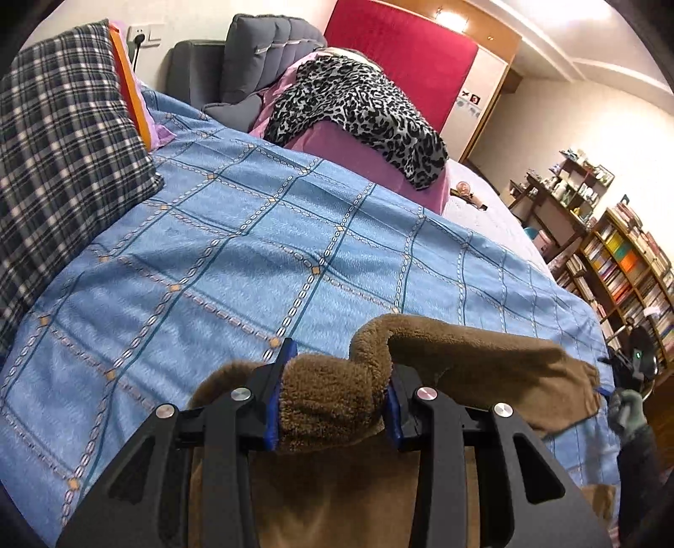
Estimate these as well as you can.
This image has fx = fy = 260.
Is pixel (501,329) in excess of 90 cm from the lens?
No.
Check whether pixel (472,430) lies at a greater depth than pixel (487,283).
No.
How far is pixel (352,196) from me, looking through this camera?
Approx. 47.4 cm.
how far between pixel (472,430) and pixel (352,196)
Approx. 45.9 cm.
